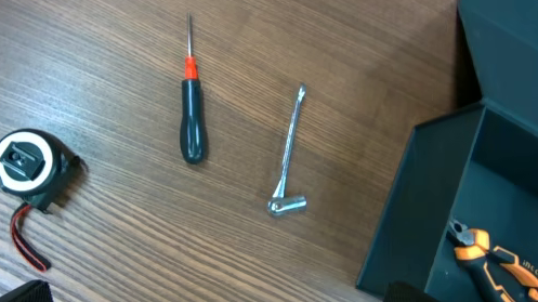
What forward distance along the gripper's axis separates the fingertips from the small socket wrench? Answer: 0.203m.
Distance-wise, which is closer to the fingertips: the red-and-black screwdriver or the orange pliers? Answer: The red-and-black screwdriver.
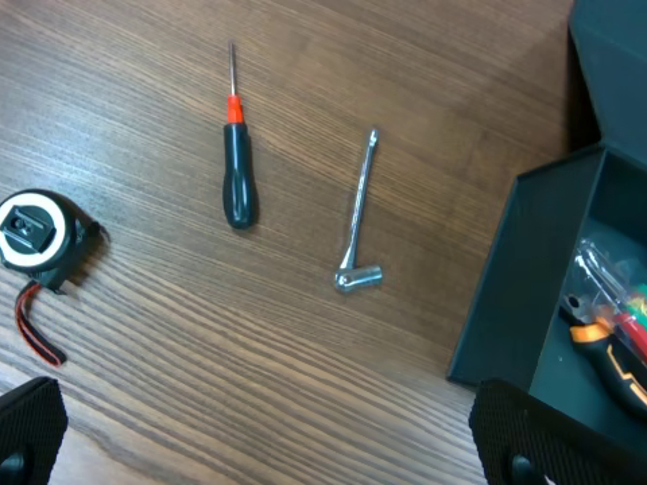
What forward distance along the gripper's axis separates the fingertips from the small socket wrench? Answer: 0.203m.
